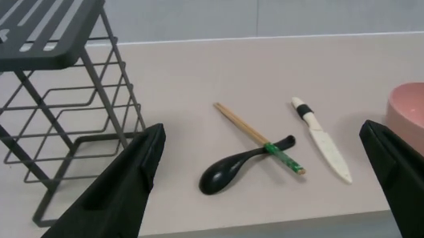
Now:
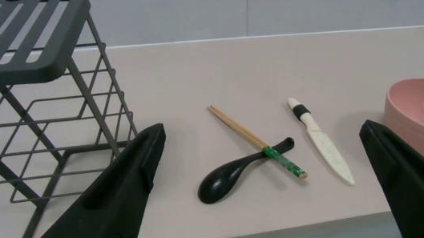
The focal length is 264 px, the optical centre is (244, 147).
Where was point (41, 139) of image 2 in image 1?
[54, 126]
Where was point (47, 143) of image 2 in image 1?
[60, 131]
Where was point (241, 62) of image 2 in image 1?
[249, 61]
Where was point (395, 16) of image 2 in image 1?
[406, 20]
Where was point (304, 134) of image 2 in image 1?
[306, 132]
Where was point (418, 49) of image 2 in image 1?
out of view
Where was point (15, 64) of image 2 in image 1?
[34, 52]
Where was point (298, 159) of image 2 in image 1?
[298, 156]
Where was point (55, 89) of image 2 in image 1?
[69, 79]
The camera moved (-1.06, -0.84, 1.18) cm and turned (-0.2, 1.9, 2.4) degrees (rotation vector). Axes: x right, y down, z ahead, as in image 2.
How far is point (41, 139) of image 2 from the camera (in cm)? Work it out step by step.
Match in image 1: (54, 126)
Lens distortion: small
Without the rotation = (54, 126) rotated by (0.2, -1.9, -2.4) degrees = (40, 133)
Parallax in y = 133 - 139 = -6 px, too small to triangulate
Estimated depth ~ 34.0 cm
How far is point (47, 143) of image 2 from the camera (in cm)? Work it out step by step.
Match in image 1: (60, 131)
Lens distortion: small
Without the rotation = (60, 131) rotated by (0.2, -1.9, -2.4) degrees = (46, 138)
Parallax in y = 138 - 143 = -5 px, too small to triangulate
Estimated depth ~ 34.9 cm
